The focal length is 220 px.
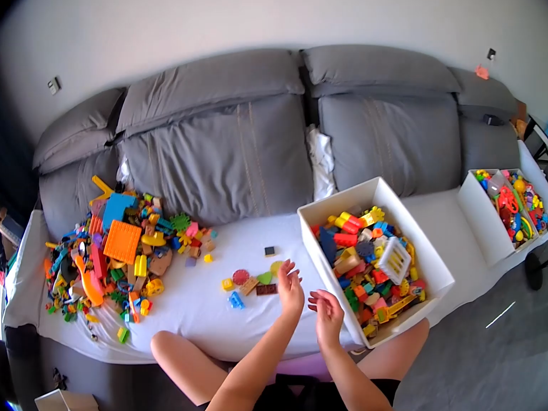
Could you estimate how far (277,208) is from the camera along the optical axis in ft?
2.495

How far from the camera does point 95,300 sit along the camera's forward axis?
22.56 inches

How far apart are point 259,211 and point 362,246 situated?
0.364 m

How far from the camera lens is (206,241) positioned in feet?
2.420

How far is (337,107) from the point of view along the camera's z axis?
70.8cm

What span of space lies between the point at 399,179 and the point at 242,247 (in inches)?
24.58

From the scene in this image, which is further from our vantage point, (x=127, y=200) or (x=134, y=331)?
(x=127, y=200)

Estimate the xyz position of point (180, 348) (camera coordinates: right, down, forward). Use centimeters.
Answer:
(-24.9, 36.8, 44.6)

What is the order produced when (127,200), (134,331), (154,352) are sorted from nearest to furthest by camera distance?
(154,352) → (134,331) → (127,200)

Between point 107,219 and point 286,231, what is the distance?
0.682 metres

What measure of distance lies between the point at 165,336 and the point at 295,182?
0.623 m

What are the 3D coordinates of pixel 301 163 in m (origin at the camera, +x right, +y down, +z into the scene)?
(0.093, -0.143, 0.734)

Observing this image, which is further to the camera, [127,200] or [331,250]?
[127,200]

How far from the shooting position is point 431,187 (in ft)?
2.517

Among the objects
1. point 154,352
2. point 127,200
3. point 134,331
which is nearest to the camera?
point 154,352

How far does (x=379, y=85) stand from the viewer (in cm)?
67.1

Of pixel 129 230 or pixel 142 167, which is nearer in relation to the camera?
pixel 129 230

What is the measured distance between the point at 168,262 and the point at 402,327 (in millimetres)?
732

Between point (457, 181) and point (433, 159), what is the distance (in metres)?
0.257

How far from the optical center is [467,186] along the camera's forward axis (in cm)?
68.0

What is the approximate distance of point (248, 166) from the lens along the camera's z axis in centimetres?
68.9

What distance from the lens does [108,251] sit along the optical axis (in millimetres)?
598

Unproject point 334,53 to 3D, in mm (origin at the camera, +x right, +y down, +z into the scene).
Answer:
(213, -564, 647)
